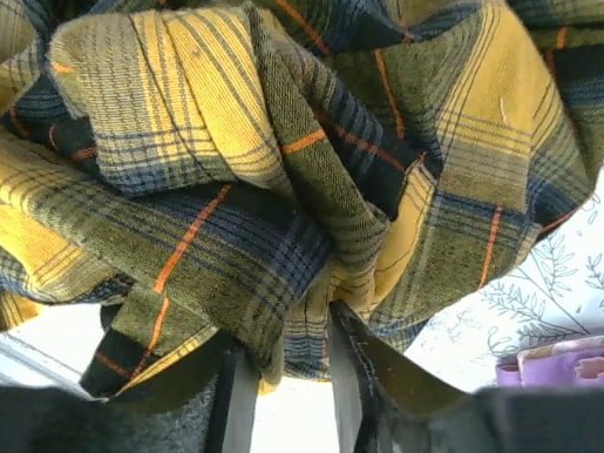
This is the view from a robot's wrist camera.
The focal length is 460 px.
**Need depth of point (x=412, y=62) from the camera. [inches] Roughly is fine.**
6 inches

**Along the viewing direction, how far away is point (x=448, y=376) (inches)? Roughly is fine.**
10 inches

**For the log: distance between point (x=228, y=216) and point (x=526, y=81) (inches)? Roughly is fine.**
4 inches

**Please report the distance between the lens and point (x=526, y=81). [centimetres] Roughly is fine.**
16 centimetres

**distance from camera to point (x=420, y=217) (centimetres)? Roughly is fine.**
15 centimetres

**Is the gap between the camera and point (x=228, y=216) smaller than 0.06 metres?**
No

